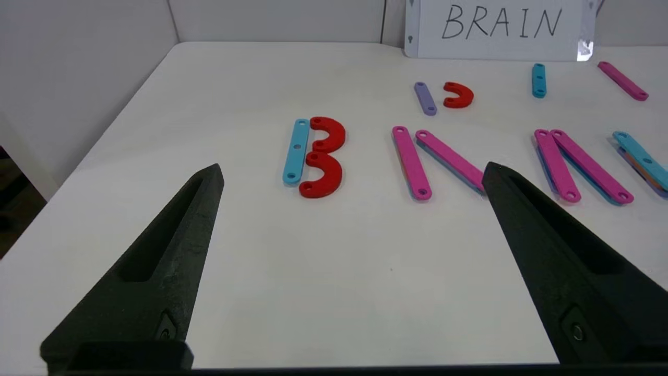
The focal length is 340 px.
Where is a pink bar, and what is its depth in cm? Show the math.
Location: (620, 195)
Edges: (551, 131), (628, 203)
Size in pixels = sqrt((628 - 551)**2 + (203 - 131)**2) = 105 px
Real size ~ 11.8 cm
Depth = focal length * real size / size in pixels = 340 * 11.8 / 105 = 38.2 cm
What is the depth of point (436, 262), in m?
0.303
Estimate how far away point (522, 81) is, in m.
0.535
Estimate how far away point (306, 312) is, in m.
0.271
